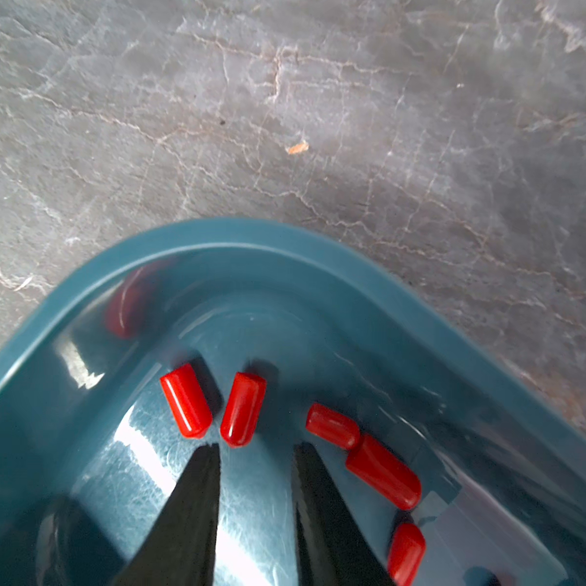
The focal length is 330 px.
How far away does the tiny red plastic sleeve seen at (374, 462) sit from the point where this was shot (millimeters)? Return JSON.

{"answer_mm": 109}

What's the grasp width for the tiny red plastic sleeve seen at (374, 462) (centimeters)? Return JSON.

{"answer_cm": 1.2}

